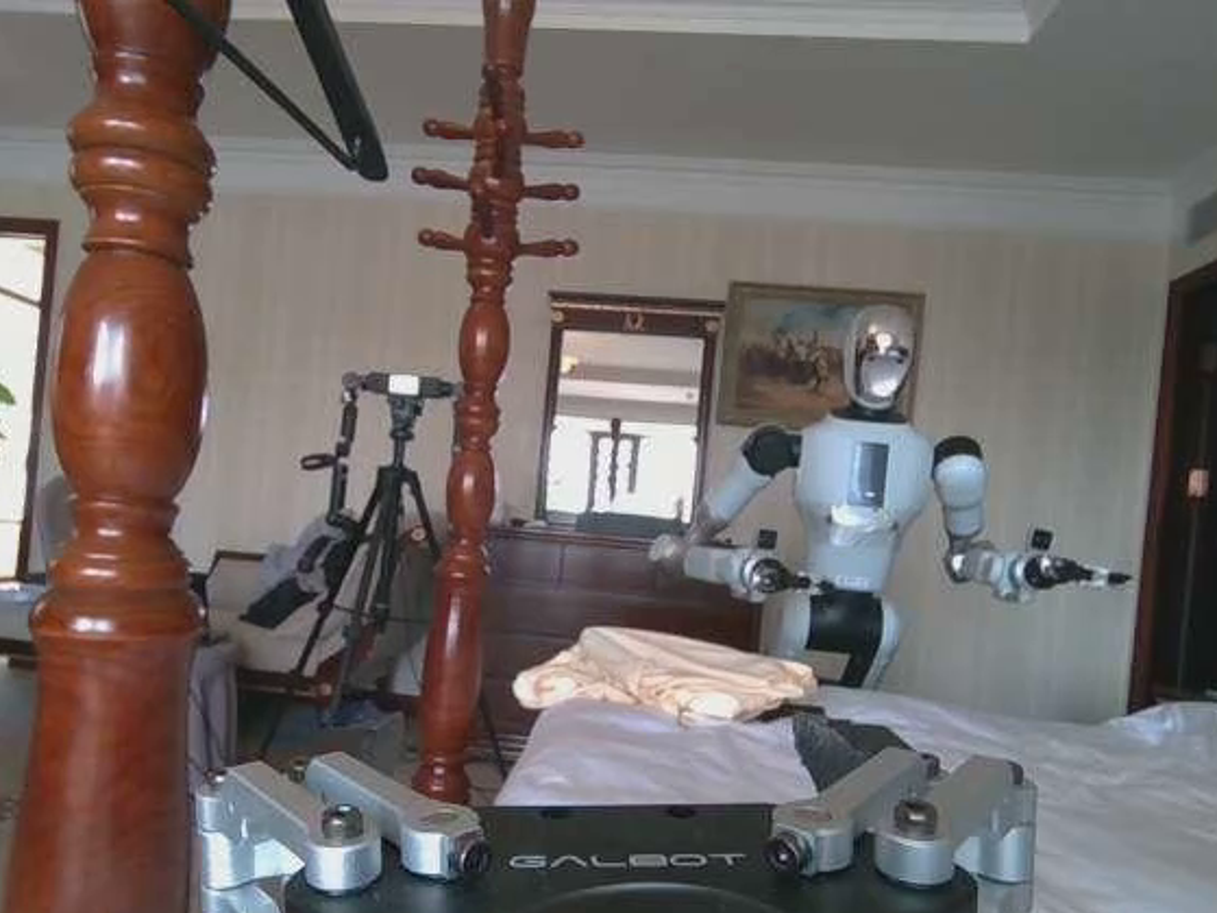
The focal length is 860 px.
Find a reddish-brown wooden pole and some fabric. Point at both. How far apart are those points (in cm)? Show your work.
Reddish-brown wooden pole: pixel (99, 872), depth ≈ 45.2 cm
Fabric: pixel (693, 680), depth ≈ 138.3 cm
Difference in the image plane ≈ 46.8 cm
Depth difference = 138.3 − 45.2 = 93.1 cm
Straight-line distance = √(difference in the image plane² + depth difference²) = √(46.8² + 93.1²) = 104.2 cm
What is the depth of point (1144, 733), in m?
1.64
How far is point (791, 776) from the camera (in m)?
1.02
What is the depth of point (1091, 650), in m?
3.48
